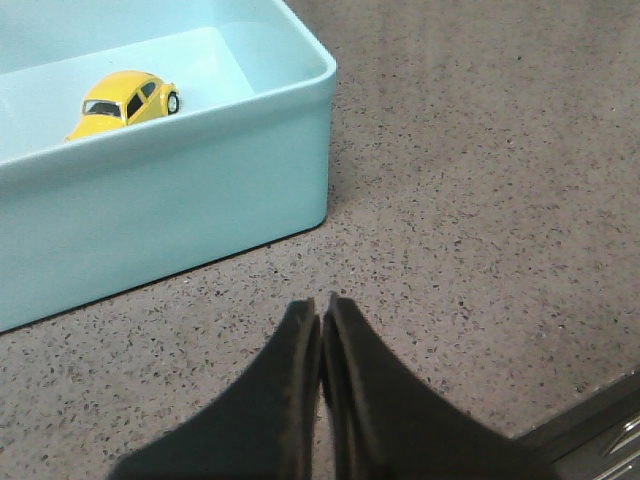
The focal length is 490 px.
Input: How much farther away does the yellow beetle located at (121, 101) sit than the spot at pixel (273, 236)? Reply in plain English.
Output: The yellow beetle located at (121, 101) is more remote from the camera than the spot at pixel (273, 236) by 5.0 cm.
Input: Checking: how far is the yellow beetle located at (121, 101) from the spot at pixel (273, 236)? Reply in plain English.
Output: Taking depth into account, the yellow beetle located at (121, 101) and the spot at pixel (273, 236) are 14.9 cm apart.
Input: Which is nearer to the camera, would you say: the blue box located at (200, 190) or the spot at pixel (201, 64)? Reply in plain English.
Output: Comparing how far the blue box located at (200, 190) and the spot at pixel (201, 64) are from the camera, the nearer is the blue box located at (200, 190).
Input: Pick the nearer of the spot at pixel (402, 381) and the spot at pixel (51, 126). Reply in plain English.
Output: For the spot at pixel (402, 381) versus the spot at pixel (51, 126), closer to the camera is the spot at pixel (402, 381).
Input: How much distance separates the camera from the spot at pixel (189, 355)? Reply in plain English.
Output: The spot at pixel (189, 355) is at a depth of 24.4 cm.
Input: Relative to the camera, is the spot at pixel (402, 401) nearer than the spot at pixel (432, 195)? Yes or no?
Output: yes
